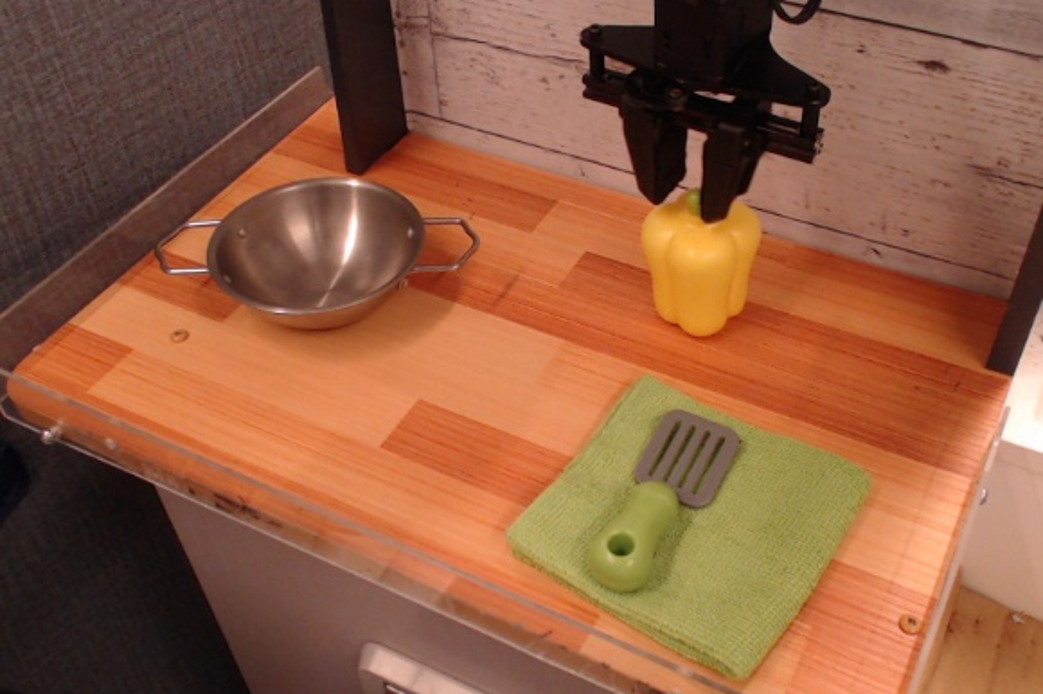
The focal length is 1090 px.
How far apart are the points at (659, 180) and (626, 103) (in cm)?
4.1
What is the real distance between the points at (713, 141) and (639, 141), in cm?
3.5
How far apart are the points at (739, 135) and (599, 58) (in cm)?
7.0
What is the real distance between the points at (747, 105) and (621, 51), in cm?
5.4
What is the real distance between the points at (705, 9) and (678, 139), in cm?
8.2
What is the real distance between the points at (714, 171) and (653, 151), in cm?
2.8
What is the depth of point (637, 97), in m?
0.430
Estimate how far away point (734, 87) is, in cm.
40.6
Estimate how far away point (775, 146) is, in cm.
41.9
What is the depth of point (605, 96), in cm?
44.9
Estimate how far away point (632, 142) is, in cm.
44.6
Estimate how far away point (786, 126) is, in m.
0.417
